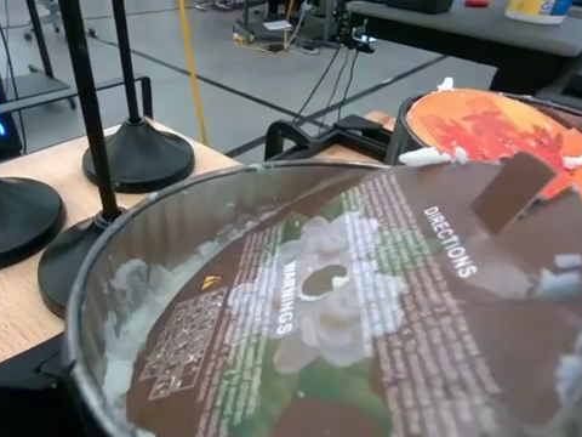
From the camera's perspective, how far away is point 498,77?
0.778m

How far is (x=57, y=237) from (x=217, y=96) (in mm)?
2884

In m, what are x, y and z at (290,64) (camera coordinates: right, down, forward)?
(-0.011, -1.350, 3.471)

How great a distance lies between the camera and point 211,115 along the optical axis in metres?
2.593

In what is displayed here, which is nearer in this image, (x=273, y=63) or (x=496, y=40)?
(x=496, y=40)

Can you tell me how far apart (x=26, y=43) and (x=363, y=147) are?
303.3 centimetres

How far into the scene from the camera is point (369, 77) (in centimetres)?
315.8

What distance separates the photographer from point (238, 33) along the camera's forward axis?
3.881 m

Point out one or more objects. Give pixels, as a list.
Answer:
- clear glass jar (360, 302)

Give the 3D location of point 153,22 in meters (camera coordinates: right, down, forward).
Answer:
(-1.446, -2.055, 4.028)

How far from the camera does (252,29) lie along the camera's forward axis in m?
3.833

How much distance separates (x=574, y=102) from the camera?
2.344ft

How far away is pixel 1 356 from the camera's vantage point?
13.0 centimetres

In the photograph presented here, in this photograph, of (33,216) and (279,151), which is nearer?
(33,216)

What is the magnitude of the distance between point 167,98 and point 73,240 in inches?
109.63

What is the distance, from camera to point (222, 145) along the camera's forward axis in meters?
2.287

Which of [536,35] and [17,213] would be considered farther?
[536,35]

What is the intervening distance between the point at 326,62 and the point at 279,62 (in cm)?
42.1
